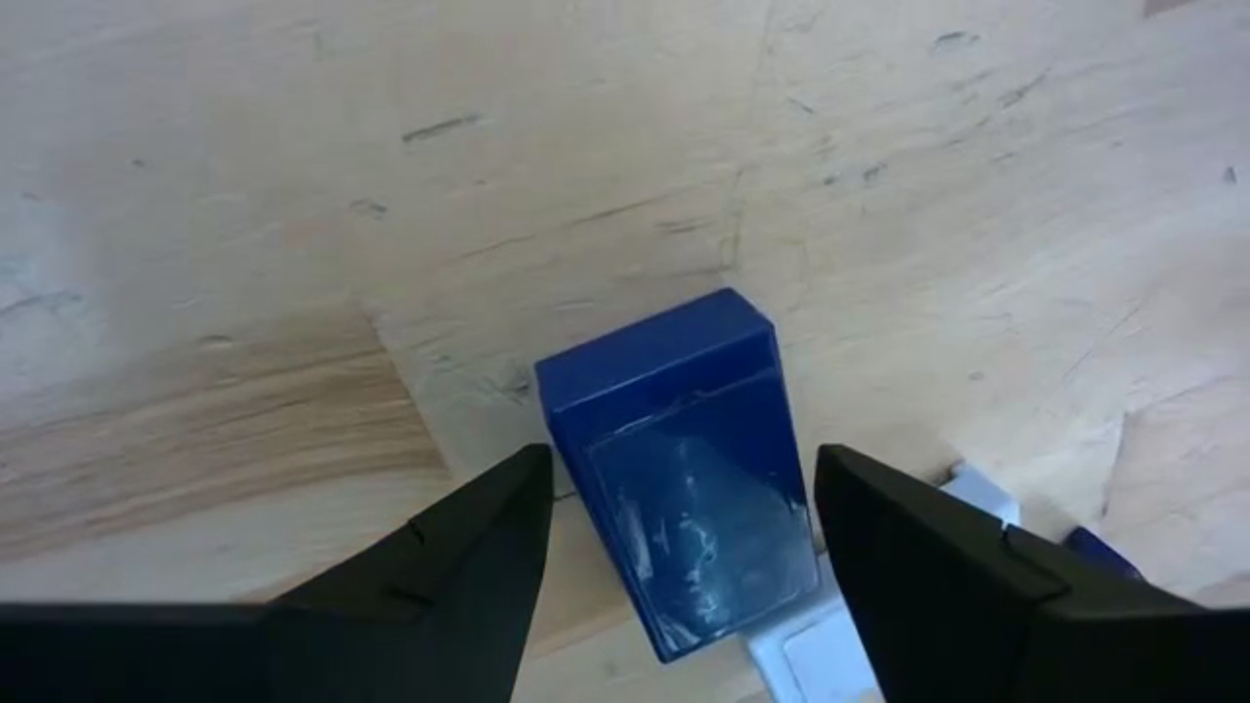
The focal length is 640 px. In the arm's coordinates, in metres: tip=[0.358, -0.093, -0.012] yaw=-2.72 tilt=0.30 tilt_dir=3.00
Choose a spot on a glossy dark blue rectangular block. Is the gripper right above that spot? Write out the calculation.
Glossy dark blue rectangular block: at (684, 479)
Where the gripper would land: (688, 468)
Offset right in the image ≈ -0.005 m
Offset up in the image ≈ 0.009 m
Image right, in the arm's axes = (cos(yaw), sin(yaw)) = (cos(-2.72), sin(-2.72)) = (-0.912, -0.409)
Image up, in the arm's axes = (-sin(yaw), cos(yaw)) = (0.409, -0.912)
Move = offset right * image right + offset up * image up = -0.005 * (-0.912, -0.409) + 0.009 * (0.409, -0.912) = (0.008, -0.006) m
Target = tip + move = (0.358, -0.093) + (0.008, -0.006) = (0.366, -0.099) m
Distance to move = sqrt(0.008^2 + (-0.006)^2) = 0.010 m
Lined up (within 0.02 m)? 0.010 < 0.02, so yes
